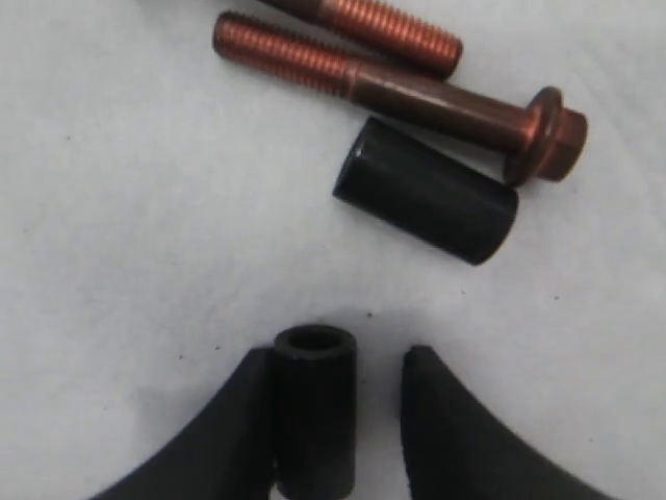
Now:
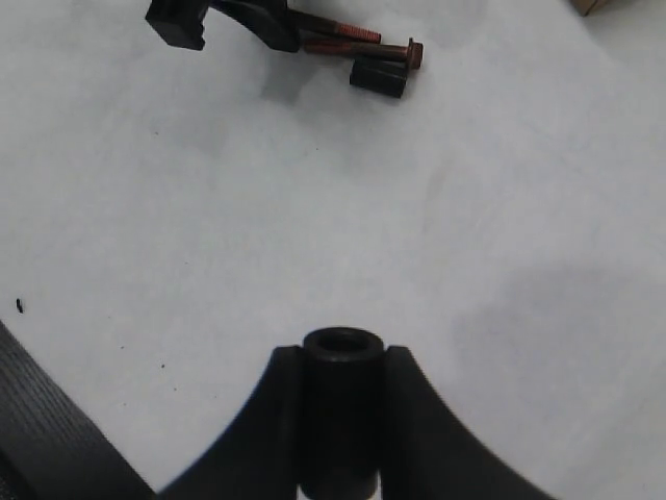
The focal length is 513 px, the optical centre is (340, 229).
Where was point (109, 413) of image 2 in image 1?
out of view
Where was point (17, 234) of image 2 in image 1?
out of view
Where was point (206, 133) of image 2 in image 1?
out of view
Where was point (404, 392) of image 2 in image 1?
on the gripper
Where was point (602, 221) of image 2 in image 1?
out of view
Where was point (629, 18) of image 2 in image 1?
out of view
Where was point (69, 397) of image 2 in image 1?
out of view
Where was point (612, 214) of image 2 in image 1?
out of view
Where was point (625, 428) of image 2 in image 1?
out of view
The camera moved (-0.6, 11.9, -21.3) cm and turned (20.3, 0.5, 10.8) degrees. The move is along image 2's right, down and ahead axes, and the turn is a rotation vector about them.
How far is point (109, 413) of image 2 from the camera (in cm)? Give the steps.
Same point in image 1: out of view, so can't triangulate
Depth ≈ 28.0 cm
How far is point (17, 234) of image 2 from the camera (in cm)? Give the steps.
Same point in image 1: out of view, so can't triangulate
Depth ≈ 29.4 cm
